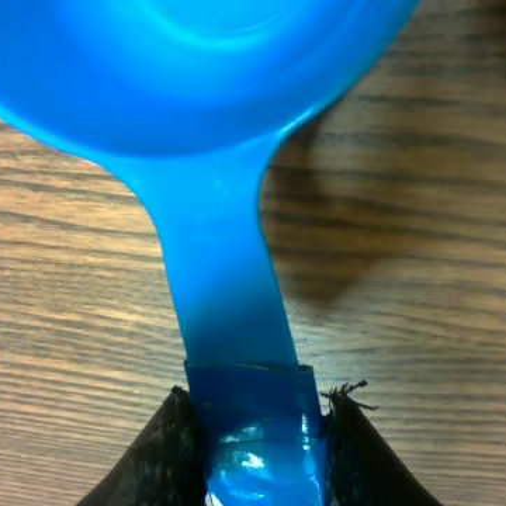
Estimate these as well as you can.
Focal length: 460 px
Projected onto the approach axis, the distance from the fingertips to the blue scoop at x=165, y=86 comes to 19 millimeters.
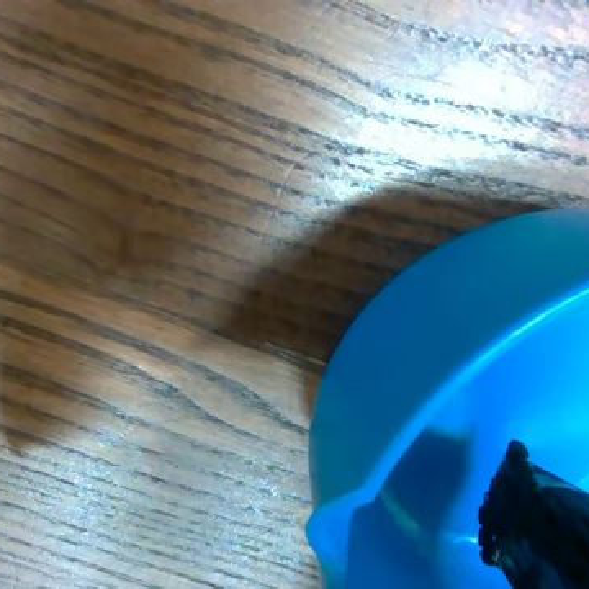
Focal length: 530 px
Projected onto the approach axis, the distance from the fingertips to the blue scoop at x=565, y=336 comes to 14 millimeters.
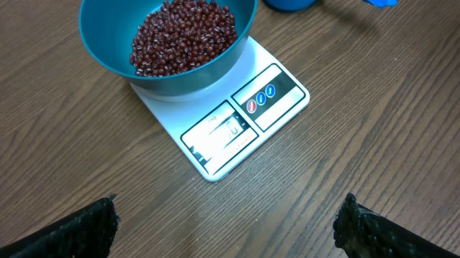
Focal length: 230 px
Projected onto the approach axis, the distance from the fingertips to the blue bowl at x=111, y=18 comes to 205 millimeters.
